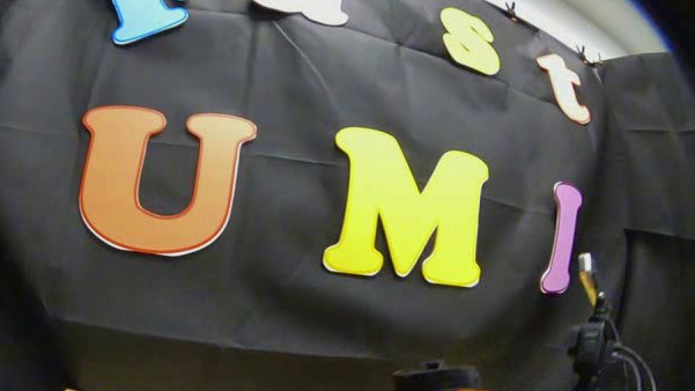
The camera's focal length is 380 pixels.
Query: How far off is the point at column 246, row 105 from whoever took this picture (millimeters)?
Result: 637 mm
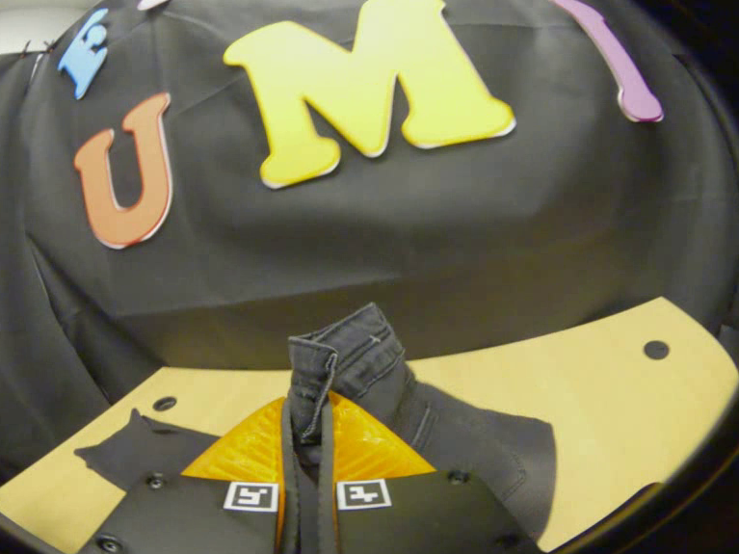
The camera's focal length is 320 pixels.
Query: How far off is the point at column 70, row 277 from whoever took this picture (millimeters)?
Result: 483 mm
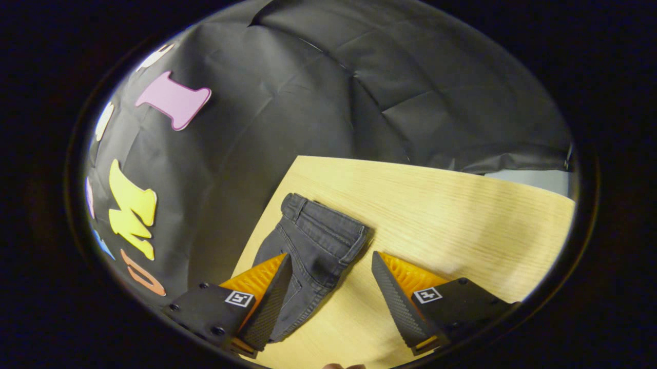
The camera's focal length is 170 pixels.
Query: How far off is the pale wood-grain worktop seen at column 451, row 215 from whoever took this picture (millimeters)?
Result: 108 mm
